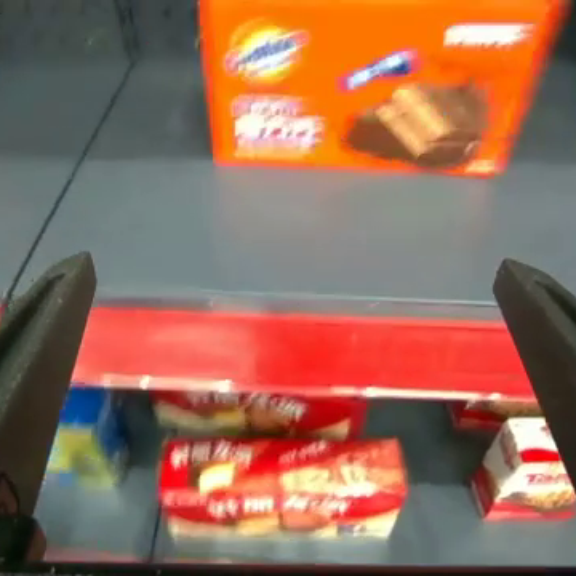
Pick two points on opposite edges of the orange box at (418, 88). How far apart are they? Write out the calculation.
Real size ≈ 19.3 cm
Opposite edges: (207, 88), (533, 88)
Size in pixels = 533 − 207 = 326 px
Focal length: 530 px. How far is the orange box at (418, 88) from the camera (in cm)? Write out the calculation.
Depth = focal length × real size / size in pixels = 530 × 19.3 / 326 = 31.4 cm
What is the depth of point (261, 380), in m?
0.268
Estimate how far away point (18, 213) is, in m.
0.310
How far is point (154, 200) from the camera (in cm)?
31.7
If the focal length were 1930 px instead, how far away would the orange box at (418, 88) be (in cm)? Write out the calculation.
Depth = focal length × real size / size in pixels = 1930 × 19.3 / 326 = 114.3 cm
